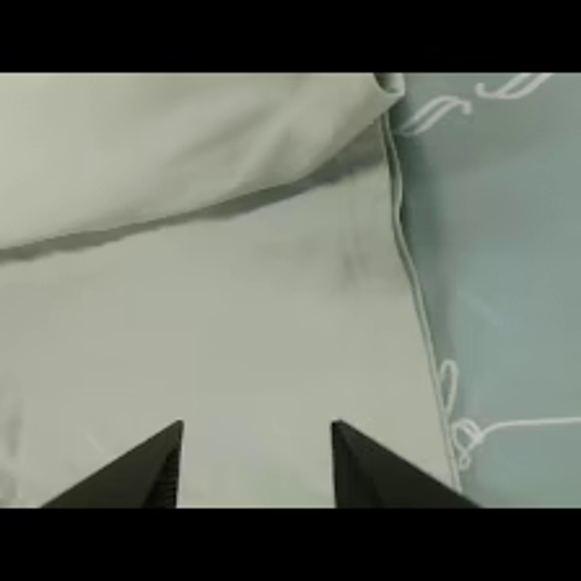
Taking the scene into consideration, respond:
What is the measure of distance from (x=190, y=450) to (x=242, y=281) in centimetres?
10.8

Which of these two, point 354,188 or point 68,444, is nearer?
point 354,188

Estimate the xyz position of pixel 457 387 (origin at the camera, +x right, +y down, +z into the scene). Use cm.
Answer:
(7.9, 2.5, 22.8)

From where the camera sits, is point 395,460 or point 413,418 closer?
point 395,460

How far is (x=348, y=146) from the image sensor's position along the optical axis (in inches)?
9.14

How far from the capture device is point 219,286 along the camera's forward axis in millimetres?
291

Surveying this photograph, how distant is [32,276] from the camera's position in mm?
375

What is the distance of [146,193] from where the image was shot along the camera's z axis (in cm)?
30.1

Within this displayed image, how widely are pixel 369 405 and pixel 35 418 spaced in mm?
246

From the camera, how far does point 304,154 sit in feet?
0.800

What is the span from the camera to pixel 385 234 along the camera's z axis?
231 millimetres

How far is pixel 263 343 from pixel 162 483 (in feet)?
0.418

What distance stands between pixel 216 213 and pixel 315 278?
0.060m

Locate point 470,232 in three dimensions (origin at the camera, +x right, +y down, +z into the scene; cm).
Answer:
(7.7, -3.2, 21.1)

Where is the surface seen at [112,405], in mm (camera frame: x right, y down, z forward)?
(-84, 50, 358)

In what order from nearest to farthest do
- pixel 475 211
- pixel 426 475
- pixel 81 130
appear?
pixel 426 475 < pixel 475 211 < pixel 81 130

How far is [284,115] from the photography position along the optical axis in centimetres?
24.5

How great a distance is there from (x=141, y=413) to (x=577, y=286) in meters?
0.237

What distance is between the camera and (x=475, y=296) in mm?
215

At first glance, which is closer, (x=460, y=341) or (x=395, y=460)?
(x=395, y=460)

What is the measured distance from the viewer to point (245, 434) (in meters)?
0.305

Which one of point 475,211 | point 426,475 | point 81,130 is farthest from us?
point 81,130

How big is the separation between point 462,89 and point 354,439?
0.123 m
